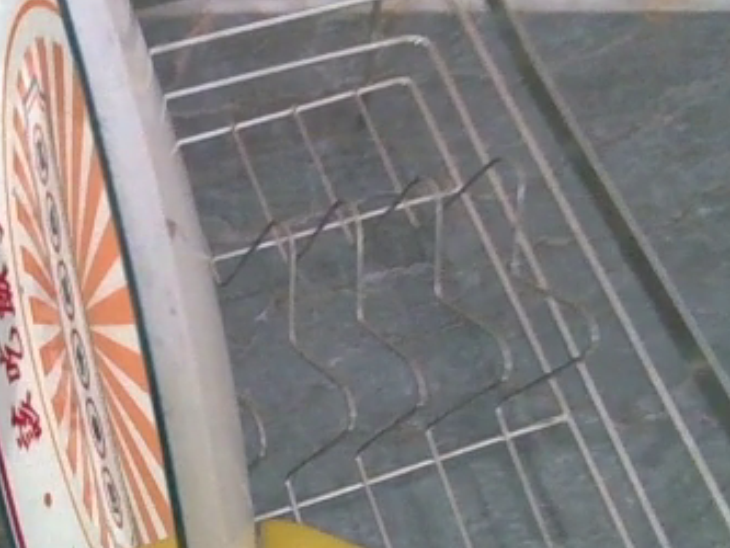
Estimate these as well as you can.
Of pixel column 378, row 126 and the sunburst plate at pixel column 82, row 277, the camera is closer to the sunburst plate at pixel column 82, row 277.
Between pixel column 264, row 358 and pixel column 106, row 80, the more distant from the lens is pixel column 264, row 358.
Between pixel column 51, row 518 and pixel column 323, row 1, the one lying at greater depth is pixel column 323, row 1.
